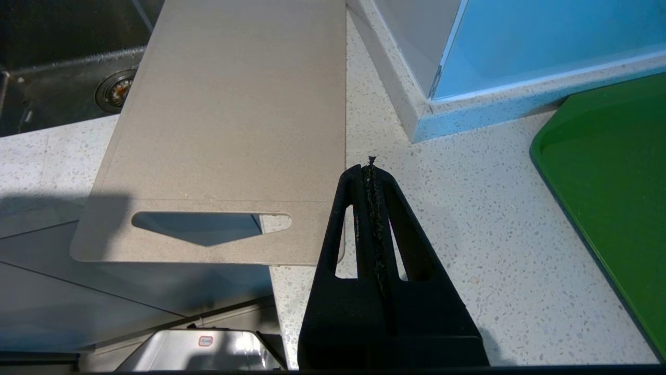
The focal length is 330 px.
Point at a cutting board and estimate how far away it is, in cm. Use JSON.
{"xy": [227, 144], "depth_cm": 35.2}
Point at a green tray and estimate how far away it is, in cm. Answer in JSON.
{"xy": [597, 151], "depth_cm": 34.6}
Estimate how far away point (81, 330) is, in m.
0.82
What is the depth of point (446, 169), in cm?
33.9
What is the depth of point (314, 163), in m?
0.34
